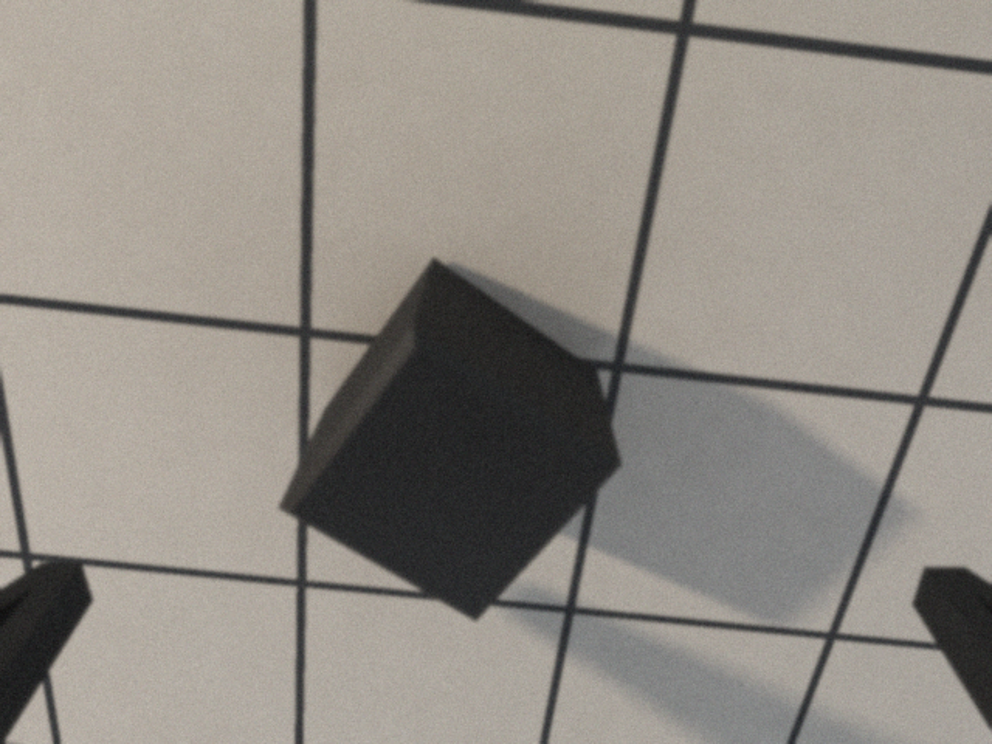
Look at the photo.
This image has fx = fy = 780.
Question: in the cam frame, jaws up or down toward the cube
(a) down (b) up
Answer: b

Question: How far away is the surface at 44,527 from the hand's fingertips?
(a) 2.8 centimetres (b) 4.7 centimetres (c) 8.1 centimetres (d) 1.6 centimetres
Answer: c

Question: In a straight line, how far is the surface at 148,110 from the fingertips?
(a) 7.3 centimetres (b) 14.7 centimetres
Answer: a

